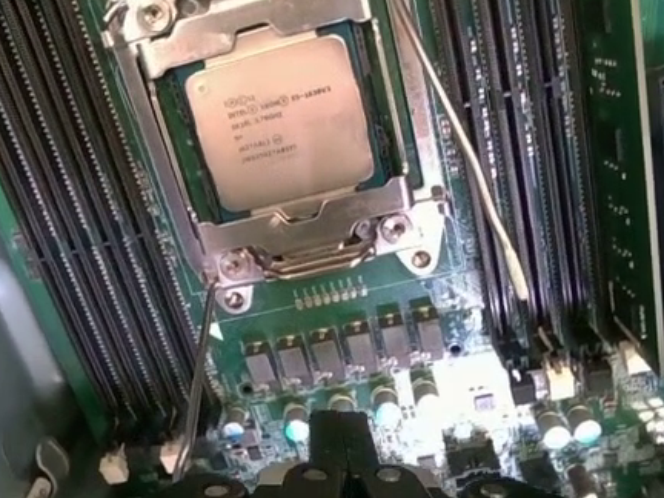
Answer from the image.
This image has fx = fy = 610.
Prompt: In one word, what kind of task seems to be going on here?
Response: Assembly

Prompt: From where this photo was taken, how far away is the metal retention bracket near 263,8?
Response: 5.7 in

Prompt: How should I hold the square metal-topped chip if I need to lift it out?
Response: Hold it gently by its edges and avoid touching the contacts underneath.

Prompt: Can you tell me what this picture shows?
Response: A processor sits in a metal-framed socket on a green circuit board, with rows of dark memory slots on both sides and a dark gripper at the bottom edge.

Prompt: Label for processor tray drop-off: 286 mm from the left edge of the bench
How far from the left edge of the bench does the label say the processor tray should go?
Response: 286 mm

